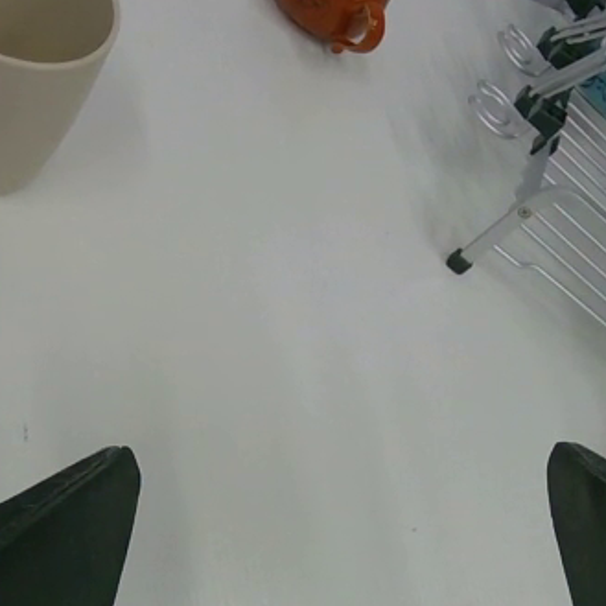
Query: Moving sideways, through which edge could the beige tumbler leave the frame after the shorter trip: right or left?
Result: left
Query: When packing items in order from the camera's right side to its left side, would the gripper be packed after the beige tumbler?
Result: no
